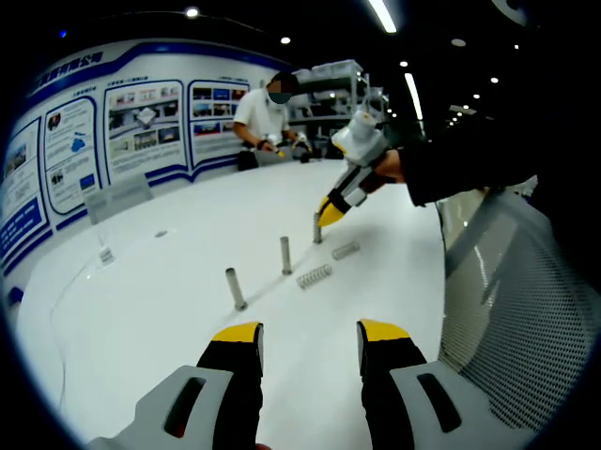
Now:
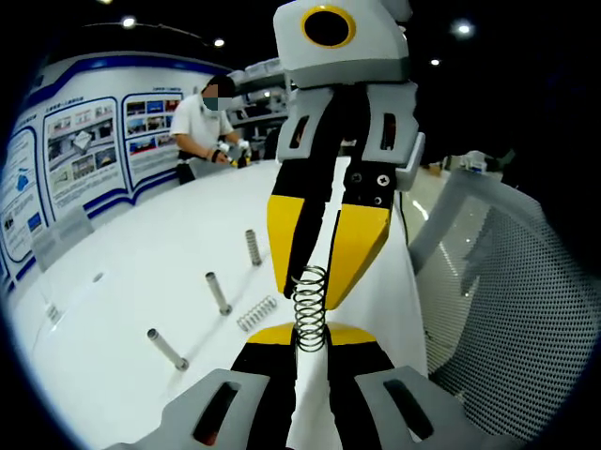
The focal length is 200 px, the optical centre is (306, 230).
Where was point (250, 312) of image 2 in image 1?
[308, 274]
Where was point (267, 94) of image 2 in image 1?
[332, 95]
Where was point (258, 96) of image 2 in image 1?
[324, 96]
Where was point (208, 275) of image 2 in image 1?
[282, 238]
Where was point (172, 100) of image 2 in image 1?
[238, 90]
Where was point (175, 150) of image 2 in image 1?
[237, 137]
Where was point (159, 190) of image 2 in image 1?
[220, 172]
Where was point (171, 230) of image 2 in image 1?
[238, 206]
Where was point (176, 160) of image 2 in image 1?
[239, 147]
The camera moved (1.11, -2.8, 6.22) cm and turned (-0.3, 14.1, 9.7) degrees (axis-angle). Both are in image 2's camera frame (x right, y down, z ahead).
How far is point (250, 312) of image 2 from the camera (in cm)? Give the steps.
Same point in image 1: (308, 274)
Lens distortion: too large to triangulate
Estimated depth: about 20.5 cm
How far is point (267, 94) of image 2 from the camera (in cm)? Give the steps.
Same point in image 1: (332, 95)
Lens distortion: too large to triangulate
Estimated depth: about 251.4 cm
